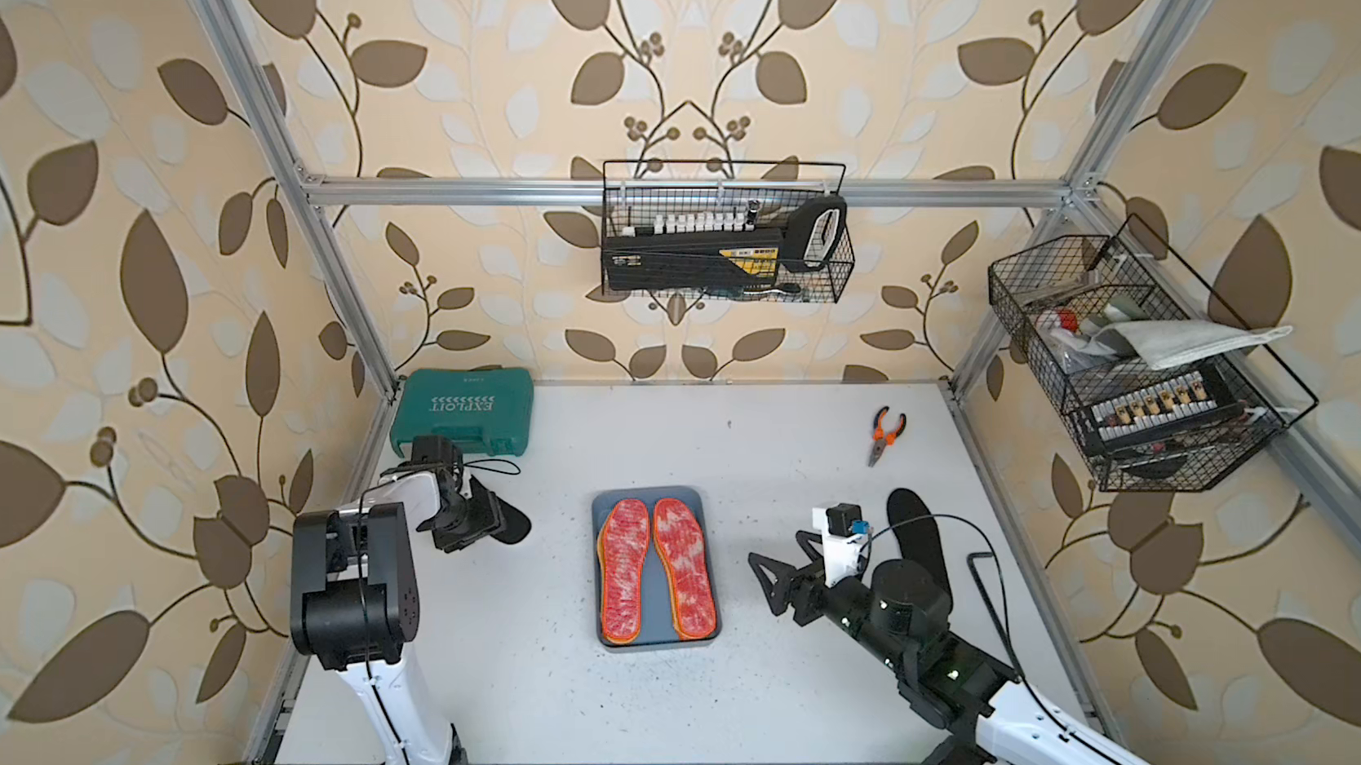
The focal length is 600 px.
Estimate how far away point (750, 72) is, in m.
0.819
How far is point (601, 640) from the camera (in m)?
0.878
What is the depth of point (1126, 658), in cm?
83.9
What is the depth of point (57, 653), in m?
0.570
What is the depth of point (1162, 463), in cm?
69.1
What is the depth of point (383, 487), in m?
0.664
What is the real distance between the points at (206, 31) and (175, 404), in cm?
47.6
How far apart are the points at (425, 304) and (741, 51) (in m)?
0.676
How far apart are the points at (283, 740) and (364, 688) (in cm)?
38.6
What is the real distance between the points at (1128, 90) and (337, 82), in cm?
108.2
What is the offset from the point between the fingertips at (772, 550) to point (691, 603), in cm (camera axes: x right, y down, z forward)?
-9.4, 10.3, 12.4
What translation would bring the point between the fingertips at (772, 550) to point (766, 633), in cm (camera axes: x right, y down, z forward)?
1.8, 14.5, 11.8
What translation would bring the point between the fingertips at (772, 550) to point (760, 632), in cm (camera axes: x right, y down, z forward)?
0.9, 14.6, 12.4
